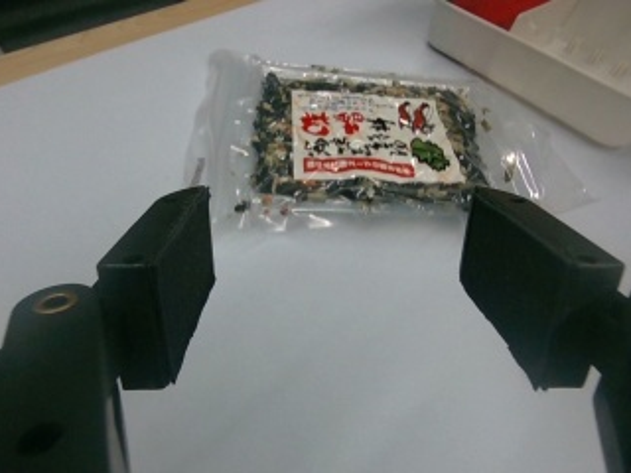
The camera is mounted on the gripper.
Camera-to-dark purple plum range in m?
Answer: Not in view
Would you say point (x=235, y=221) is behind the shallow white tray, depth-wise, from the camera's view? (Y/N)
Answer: N
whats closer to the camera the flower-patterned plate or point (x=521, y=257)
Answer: Not in this picture
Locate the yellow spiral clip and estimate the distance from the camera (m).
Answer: No yellow spiral clip in view
